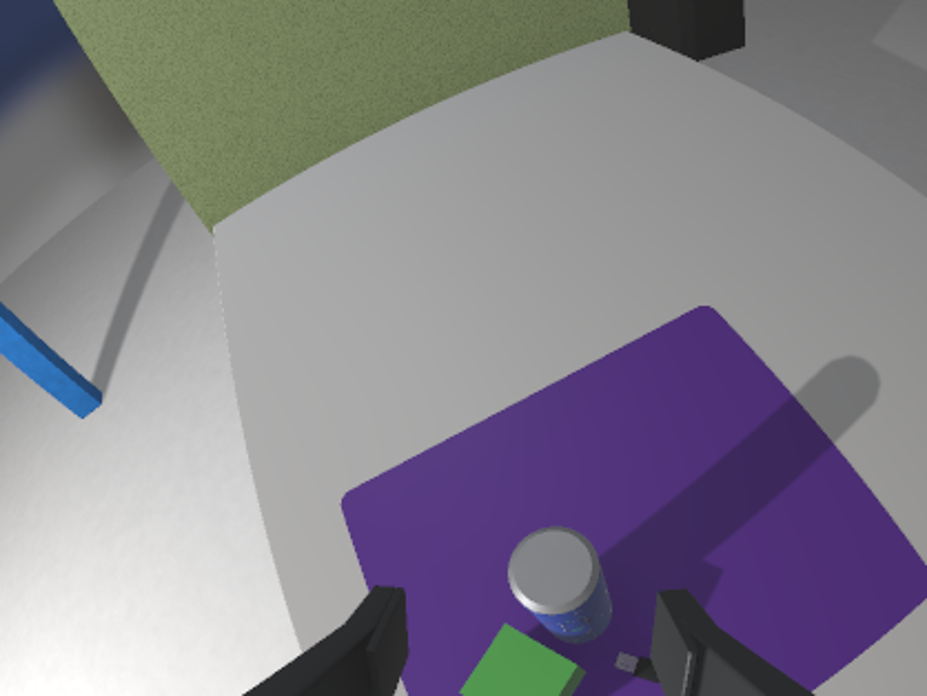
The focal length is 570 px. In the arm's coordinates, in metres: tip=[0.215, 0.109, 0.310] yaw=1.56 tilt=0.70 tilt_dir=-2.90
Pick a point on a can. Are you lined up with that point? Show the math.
Can: pixel (562, 584)
Going straight down, the gripper lands at: (600, 684)
Gap right in the picture ≈ -0.011 m
Gap up in the picture ≈ 0.050 m
Picture right, in the arm's axes = (cos(yaw), sin(yaw)) = (cos(1.56), sin(1.56)) = (0.011, 1.000)
Picture up, in the arm's axes = (-sin(yaw), cos(yaw)) = (-1.000, 0.011)
Move = gap right × picture right + gap up × picture up = -0.011 × (0.011, 1.000) + 0.050 × (-1.000, 0.011) = (-0.050, -0.010) m
Goal = tip + move = (0.215, 0.109) + (-0.050, -0.010) = (0.165, 0.099) m
Distance to move = √((-0.050)² + (-0.010)²) = 0.051 m
Lined up (within 0.02 m)? 0.051 ≥ 0.02, so no
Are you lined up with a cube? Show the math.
Cube: pixel (522, 683)
Going straight down, the gripper lands at: (600, 684)
Gap right in the picture ≈ -0.048 m
Gap up in the picture ≈ -0.002 m
Picture right, in the arm's axes = (cos(yaw), sin(yaw)) = (cos(1.56), sin(1.56)) = (0.011, 1.000)
Picture up, in the arm's axes = (-sin(yaw), cos(yaw)) = (-1.000, 0.011)
Move = gap right × picture right + gap up × picture up = -0.048 × (0.011, 1.000) + (-0.002) × (-1.000, 0.011) = (0.001, -0.048) m
Goal = tip + move = (0.215, 0.109) + (0.001, -0.048) = (0.216, 0.061) m
Distance to move = √(0.001² + (-0.048)²) = 0.048 m
Lined up (within 0.02 m)? 0.048 ≥ 0.02, so no
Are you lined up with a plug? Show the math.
Plug: pixel (637, 666)
Going straight down, the gripper lands at: (600, 684)
Gap right in the picture ≈ 0.028 m
Gap up in the picture ≈ 0.012 m
Picture right, in the arm's axes = (cos(yaw), sin(yaw)) = (cos(1.56), sin(1.56)) = (0.011, 1.000)
Picture up, in the arm's axes = (-sin(yaw), cos(yaw)) = (-1.000, 0.011)
Move = gap right × picture right + gap up × picture up = 0.028 × (0.011, 1.000) + 0.012 × (-1.000, 0.011) = (-0.012, 0.028) m
Goal = tip + move = (0.215, 0.109) + (-0.012, 0.028) = (0.203, 0.137) m
Distance to move = √((-0.012)² + 0.028²) = 0.030 m
Lined up (within 0.02 m)? 0.030 ≥ 0.02, so no
